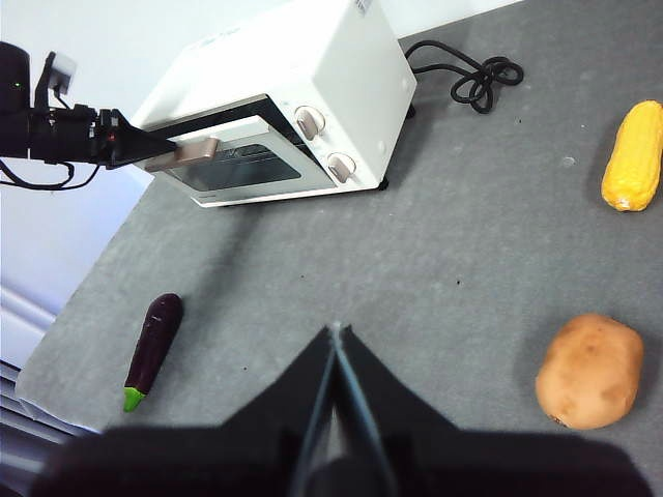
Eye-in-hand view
**For alignment with the potato, how should the TCP move across and up or down in its own frame (inches)? Round it.**
right by 7 inches / down by 5 inches

**Where is the cream oven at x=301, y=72 relative to my fingertips, in my own frame (inches)? Round it.**
left by 2 inches / up by 3 inches / forward by 16 inches

**In the direction the fingers point, how far is the potato ahead of the jaws (inches)? Round it.**
around 6 inches

